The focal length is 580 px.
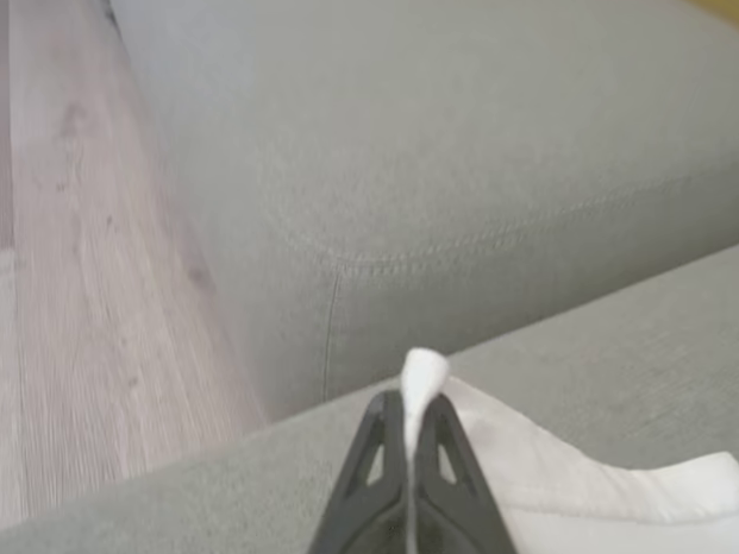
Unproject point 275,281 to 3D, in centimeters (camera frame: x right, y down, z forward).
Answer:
(-6.4, 0.4, 40.9)

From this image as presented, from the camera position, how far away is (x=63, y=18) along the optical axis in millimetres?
1601

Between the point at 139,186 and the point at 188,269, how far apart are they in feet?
0.809

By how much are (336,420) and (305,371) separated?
0.164 m

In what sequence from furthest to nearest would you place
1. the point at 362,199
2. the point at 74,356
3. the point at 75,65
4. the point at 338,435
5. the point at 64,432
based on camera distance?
the point at 75,65, the point at 74,356, the point at 64,432, the point at 362,199, the point at 338,435

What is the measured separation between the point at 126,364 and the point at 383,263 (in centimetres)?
49.5

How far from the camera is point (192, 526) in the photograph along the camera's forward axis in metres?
0.207

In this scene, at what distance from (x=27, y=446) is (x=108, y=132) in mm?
693

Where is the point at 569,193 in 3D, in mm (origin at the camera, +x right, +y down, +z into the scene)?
(141, -59, 415)

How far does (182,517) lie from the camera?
211 millimetres

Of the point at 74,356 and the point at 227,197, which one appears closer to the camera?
the point at 227,197

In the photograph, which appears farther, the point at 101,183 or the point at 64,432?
the point at 101,183

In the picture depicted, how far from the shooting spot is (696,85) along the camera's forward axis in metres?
0.495

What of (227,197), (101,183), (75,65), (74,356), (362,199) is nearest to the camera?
(362,199)

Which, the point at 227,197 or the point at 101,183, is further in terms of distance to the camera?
the point at 101,183

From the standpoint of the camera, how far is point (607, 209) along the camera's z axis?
42.0 cm

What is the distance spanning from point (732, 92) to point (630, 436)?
0.410 meters

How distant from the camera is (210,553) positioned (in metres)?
0.197

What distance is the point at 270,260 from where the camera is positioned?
16.13 inches

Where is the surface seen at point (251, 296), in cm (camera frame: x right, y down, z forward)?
(-8.6, 1.5, 43.5)

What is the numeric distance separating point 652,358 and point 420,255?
16.7 centimetres

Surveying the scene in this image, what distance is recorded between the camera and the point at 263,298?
420 millimetres

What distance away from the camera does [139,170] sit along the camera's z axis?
107.3 centimetres
